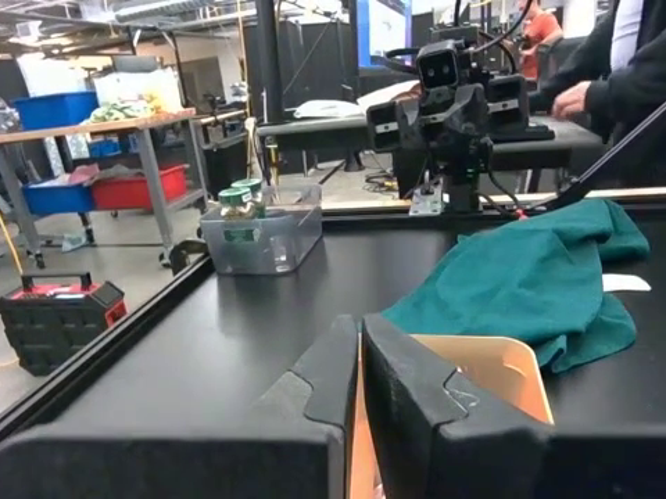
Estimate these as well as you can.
In three-dimensional space, how far apart are the surface at column 364, row 259 and the surface at column 74, row 79?
3902 millimeters
How far does the camera sit from the surface at column 385, row 88?
1219 millimeters
Is the surface at column 4, row 173 more in the foreground than the surface at column 74, row 79? True or false?
true
How far off is the surface at column 304, row 228 from whoever took this picture?
661 millimeters
So how far away from us is the surface at column 364, row 259 in this picture?
635 millimeters
